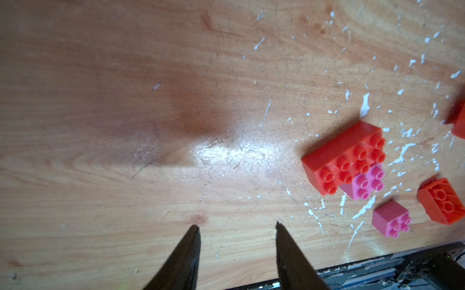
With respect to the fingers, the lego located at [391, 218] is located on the right.
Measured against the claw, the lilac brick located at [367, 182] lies right.
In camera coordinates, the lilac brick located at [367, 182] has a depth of one hundred forty-eight millimetres.
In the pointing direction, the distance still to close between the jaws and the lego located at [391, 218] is seventy-six millimetres.
